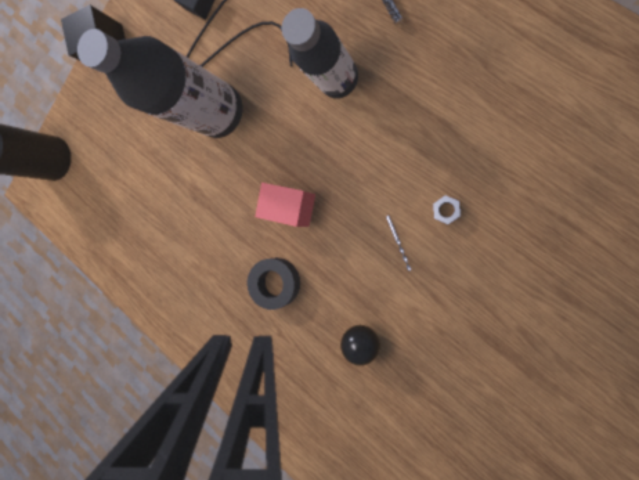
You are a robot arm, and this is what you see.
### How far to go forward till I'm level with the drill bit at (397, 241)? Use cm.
around 28 cm

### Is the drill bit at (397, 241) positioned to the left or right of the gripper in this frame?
right

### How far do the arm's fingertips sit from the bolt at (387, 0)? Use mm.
around 415 mm

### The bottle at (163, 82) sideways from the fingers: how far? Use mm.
left by 139 mm

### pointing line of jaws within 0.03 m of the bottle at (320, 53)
no

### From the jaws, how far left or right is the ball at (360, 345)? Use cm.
right by 4 cm

